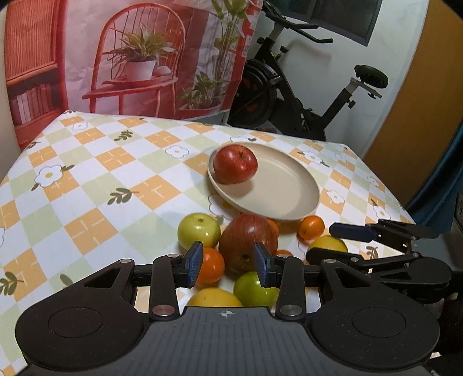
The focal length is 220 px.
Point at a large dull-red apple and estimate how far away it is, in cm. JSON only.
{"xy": [247, 240], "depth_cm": 20.7}
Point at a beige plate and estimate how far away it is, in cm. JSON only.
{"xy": [289, 185], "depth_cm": 38.7}
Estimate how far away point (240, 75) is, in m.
1.224
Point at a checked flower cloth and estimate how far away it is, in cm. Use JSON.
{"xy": [101, 173], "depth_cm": 30.4}
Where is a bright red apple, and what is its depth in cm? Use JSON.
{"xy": [235, 165], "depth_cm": 31.1}
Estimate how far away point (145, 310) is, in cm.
18.2
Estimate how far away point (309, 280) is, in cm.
9.8
